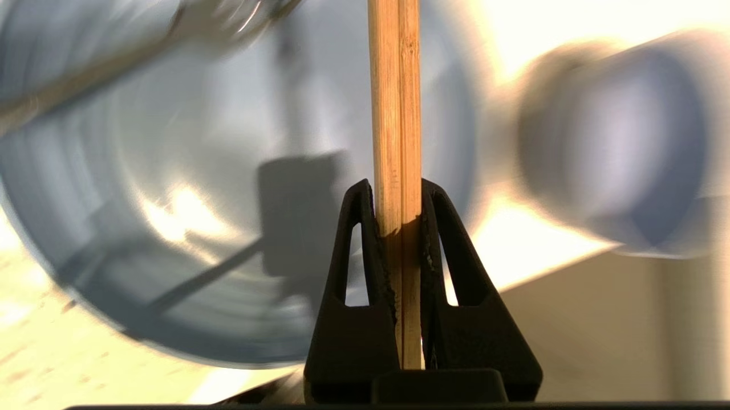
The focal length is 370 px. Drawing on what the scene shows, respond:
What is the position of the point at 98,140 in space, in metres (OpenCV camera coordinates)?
(-0.115, -0.030, 0.160)

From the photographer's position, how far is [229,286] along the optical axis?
0.181 m

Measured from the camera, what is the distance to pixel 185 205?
175 mm

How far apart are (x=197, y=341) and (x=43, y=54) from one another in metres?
0.132

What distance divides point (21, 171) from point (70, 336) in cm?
7.7

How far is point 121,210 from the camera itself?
0.165m

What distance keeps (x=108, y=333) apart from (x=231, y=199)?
84 millimetres

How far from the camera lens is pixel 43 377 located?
0.165 m

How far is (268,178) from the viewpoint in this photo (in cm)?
18.5

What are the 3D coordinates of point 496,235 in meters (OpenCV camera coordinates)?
(0.087, 0.016, 0.240)

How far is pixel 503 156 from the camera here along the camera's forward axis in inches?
9.19

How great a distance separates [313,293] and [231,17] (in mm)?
138

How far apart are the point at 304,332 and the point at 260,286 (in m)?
0.032

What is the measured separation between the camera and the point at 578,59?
24.5 cm

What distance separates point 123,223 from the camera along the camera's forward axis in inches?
6.48

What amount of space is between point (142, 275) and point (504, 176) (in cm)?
20.8

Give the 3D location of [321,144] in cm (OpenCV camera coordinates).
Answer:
(-2.1, -3.4, 19.2)

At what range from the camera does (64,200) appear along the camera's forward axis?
15.2 cm
